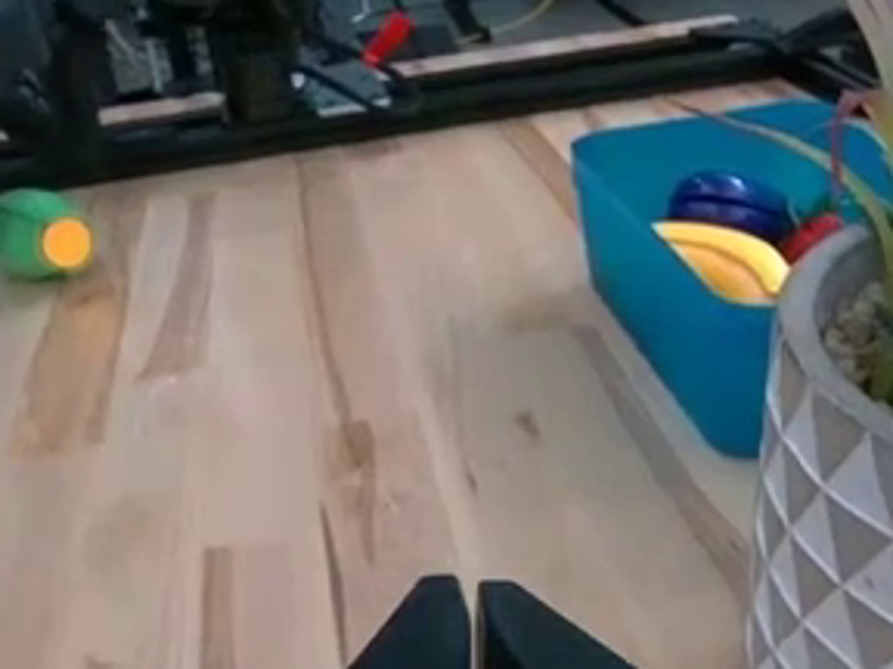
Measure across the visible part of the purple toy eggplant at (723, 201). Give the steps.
Real size ≈ 5.2 cm
Edge pixels: (676, 190), (791, 218)
Size in the image = √((791 - 676)² + (218 - 190)²) = 118 px
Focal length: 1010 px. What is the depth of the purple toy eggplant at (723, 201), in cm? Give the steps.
Distance = focal length · real size / size in the image = 1010 · 5.2 / 118 = 44.5 cm
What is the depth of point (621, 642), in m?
0.302
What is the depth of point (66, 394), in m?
0.463
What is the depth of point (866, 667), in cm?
19.4
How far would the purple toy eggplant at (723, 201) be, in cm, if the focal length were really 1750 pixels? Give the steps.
Distance = focal length · real size / size in the image = 1750 · 5.2 / 118 = 77.1 cm
